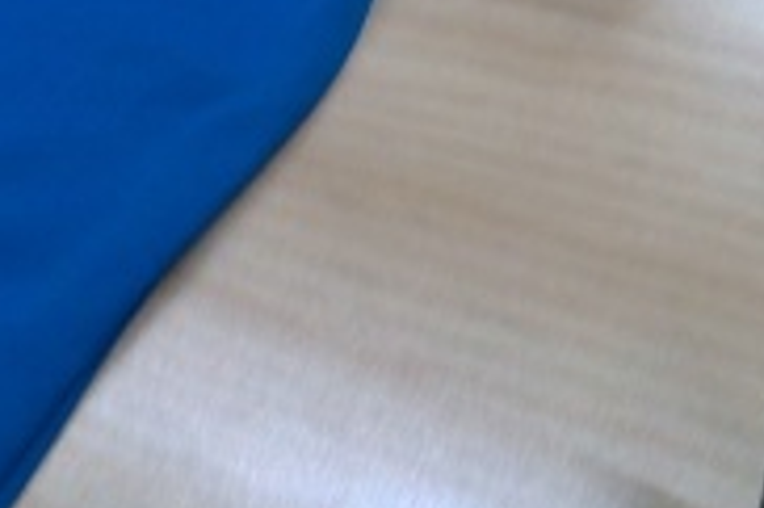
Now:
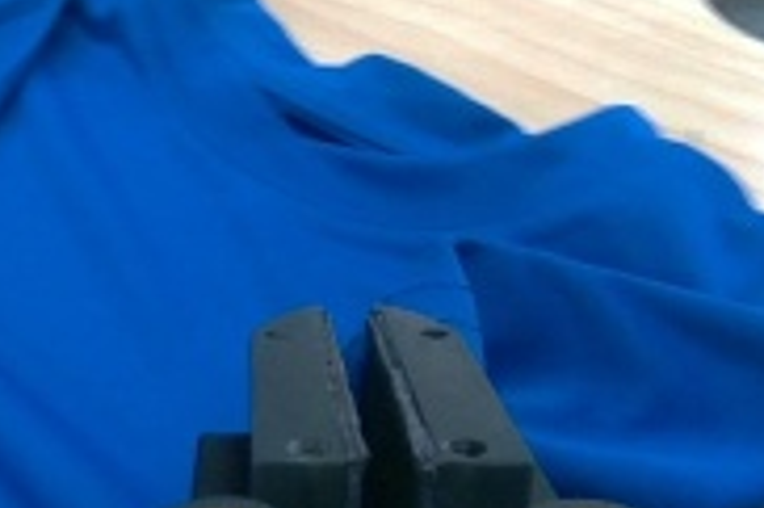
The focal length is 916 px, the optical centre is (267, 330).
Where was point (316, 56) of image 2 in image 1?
out of view
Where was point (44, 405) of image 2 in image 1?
out of view
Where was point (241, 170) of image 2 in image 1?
out of view
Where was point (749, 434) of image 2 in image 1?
out of view
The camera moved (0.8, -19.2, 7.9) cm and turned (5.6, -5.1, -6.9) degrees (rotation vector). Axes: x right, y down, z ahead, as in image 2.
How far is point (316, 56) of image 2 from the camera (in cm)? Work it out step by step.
Same point in image 1: out of view, so can't triangulate
Estimated depth ≈ 23.5 cm
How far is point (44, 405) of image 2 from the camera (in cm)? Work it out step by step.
Same point in image 1: out of view, so can't triangulate
Estimated depth ≈ 17.5 cm
